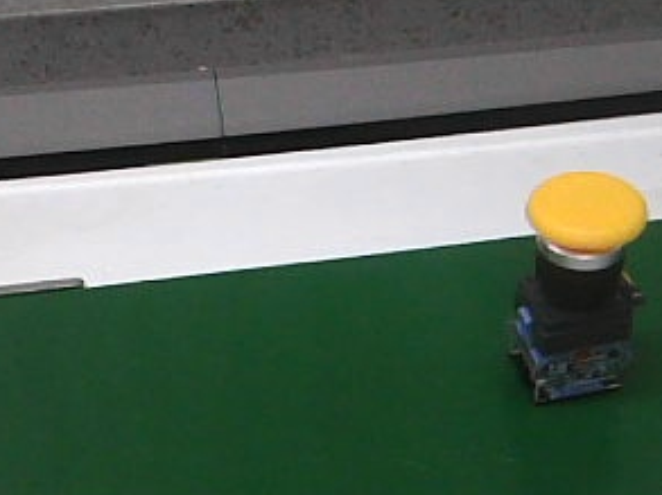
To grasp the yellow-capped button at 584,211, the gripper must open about 1.5 inches.
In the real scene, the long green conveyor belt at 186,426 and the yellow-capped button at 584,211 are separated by 6.1 inches, point to point.
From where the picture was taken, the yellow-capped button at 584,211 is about 13.8 inches away.
